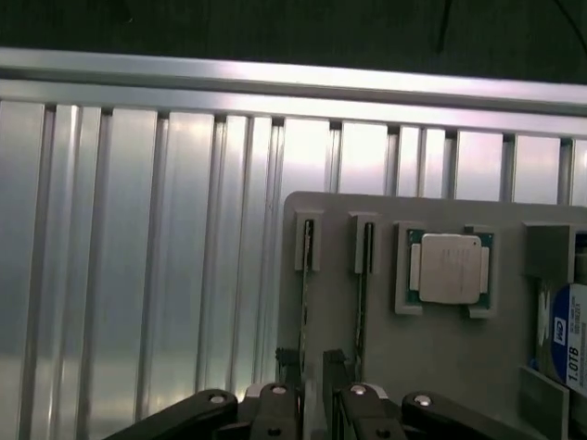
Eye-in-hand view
Distance, the spot at pixel (390, 58) to the ram at (304, 289)?
1058 mm
Does the spot at pixel (520, 52) or the ram at (304, 289) sit farther from the camera?
The spot at pixel (520, 52)
In the actual world, the spot at pixel (106, 38) is how far from the spot at pixel (474, 360)?
1261 mm
Is the distance from the camera to the spot at pixel (474, 360) greater than the distance to the spot at pixel (390, 58)? (Y/N)
N
Compute the depth of the spot at pixel (488, 20) in camera coordinates.
1112 mm
Would the spot at pixel (320, 214) be farther from the viewpoint than the spot at pixel (106, 38)? (Y/N)
N
